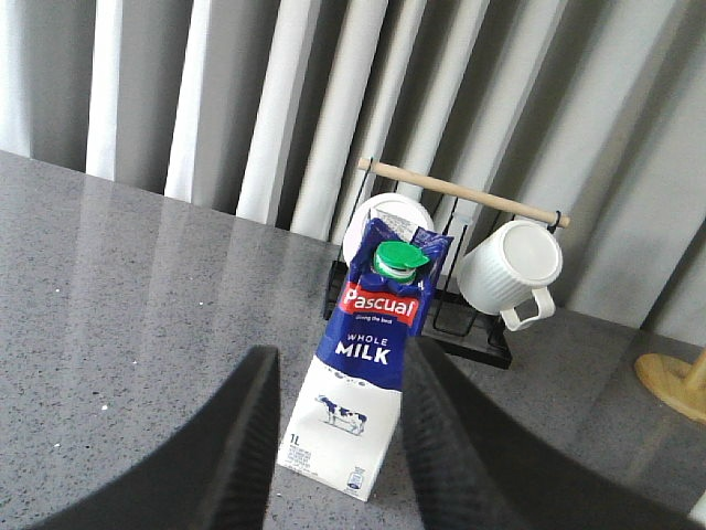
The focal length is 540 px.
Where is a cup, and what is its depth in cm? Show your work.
Pixel: (511, 269)
Edges: (478, 310), (557, 245)
Apparent size = √((557 - 478)² + (310 - 245)²) = 102 px
Real size ≈ 11.5 cm
Distance from the camera = focal length × real size / apparent size = 540 × 11.5 / 102 = 60.9 cm
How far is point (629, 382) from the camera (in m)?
0.681
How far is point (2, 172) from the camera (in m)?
0.713
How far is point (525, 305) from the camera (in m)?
0.604
